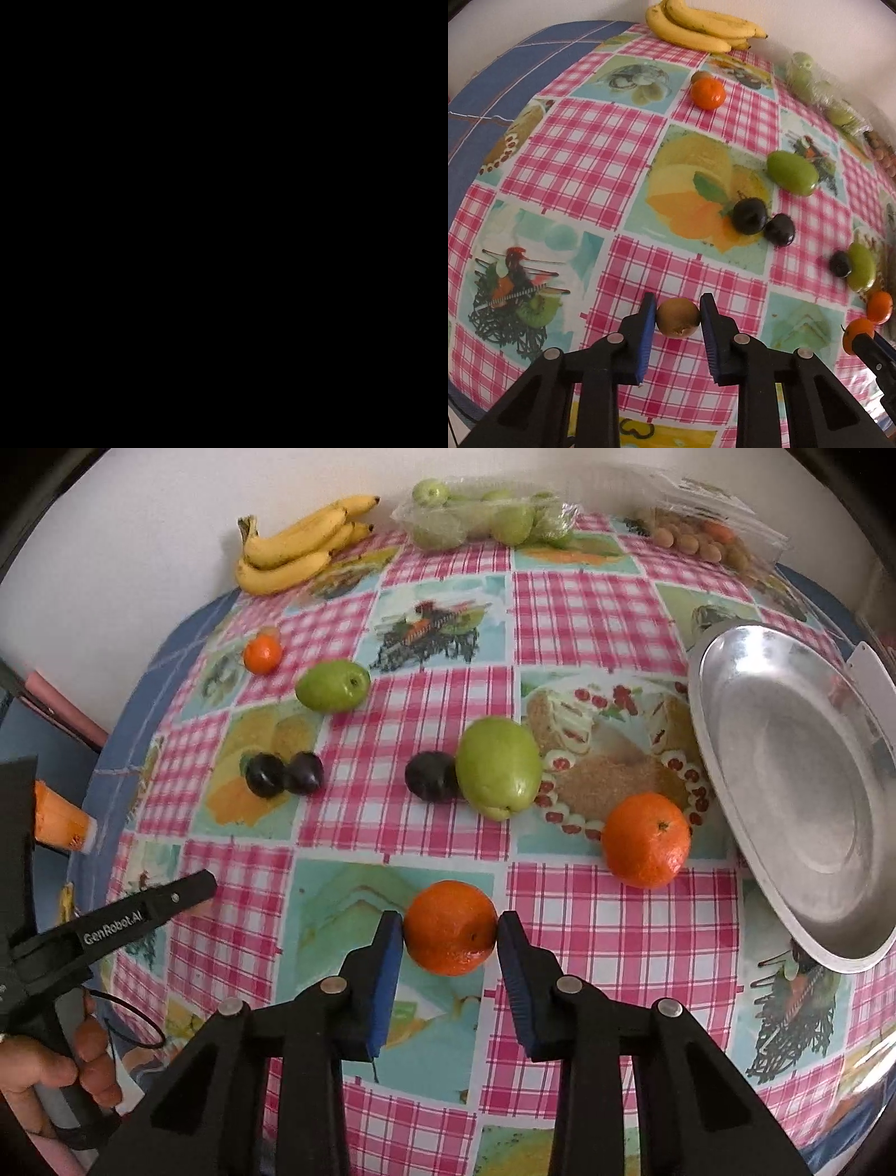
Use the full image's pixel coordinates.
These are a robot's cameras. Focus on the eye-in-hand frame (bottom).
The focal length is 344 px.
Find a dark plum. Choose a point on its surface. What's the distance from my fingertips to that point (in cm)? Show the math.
Where the fingertips would meet: at (448, 927), depth ≈ 12.9 cm
Dark plum: at (433, 777), depth ≈ 15.9 cm
Ahead = object depth − fingertip depth = 15.9 − 12.9 = 3.0 cm
Right of the fingertips ≈ -0.7 cm
Down from the fingertips ≈ -6.2 cm
Total distance = √(ahead² + right² + down²) = √(3.0² + (-0.7)² + (-6.2)²) = 6.9 cm
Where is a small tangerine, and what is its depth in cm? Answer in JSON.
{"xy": [261, 654], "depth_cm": 23.7}
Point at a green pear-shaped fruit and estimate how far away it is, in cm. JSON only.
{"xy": [497, 766], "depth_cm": 13.8}
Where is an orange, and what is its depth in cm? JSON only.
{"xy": [452, 927], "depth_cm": 11.4}
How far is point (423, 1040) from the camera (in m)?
0.138
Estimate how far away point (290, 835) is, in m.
0.193
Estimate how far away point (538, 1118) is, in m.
0.112
